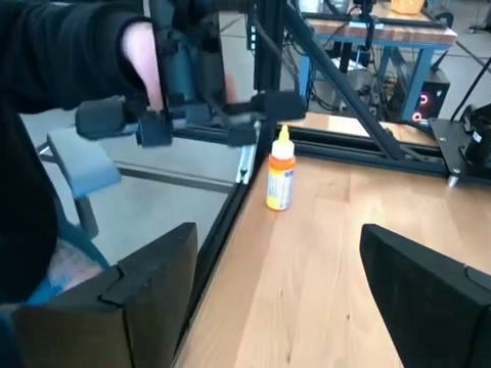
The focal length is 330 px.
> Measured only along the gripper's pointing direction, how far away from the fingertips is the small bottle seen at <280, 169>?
305 millimeters.
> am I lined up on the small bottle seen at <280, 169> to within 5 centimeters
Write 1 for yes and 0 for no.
0
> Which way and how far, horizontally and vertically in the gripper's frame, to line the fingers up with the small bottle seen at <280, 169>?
Right: 27 millimeters, down: 78 millimeters.
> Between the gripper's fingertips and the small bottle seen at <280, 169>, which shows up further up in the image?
The small bottle seen at <280, 169>.
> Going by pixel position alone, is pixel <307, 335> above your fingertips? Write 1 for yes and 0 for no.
0.
